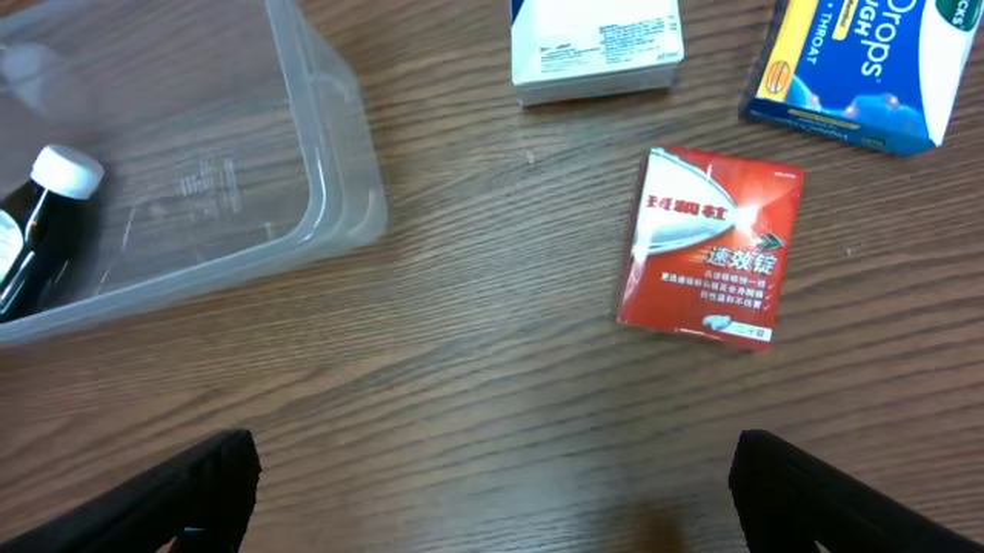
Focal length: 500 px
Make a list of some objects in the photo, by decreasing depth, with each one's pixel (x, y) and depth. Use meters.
1. clear plastic container: [234, 143]; 0.309 m
2. dark bottle: [43, 221]; 0.297 m
3. white and blue box: [561, 49]; 0.240 m
4. red medicine box: [709, 249]; 0.235 m
5. white and blue box: [884, 76]; 0.220 m

